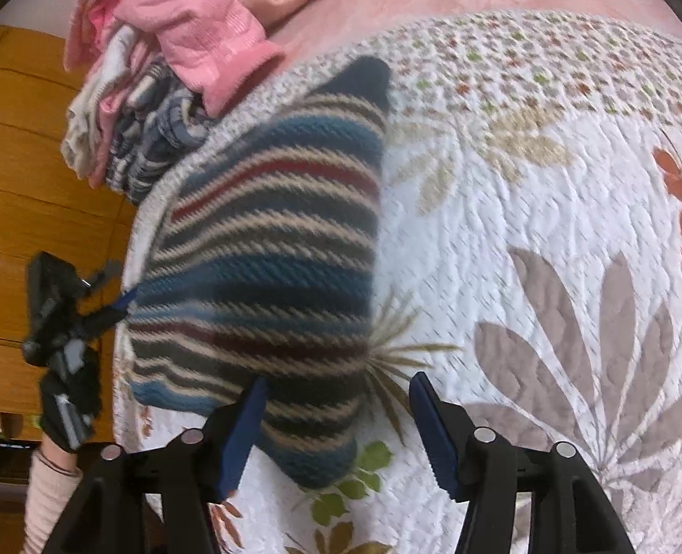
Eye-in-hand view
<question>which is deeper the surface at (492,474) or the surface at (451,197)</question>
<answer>The surface at (451,197)</answer>
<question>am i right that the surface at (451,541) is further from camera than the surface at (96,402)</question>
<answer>No</answer>
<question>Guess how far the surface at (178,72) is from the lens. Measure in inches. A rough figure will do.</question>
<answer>14 inches</answer>
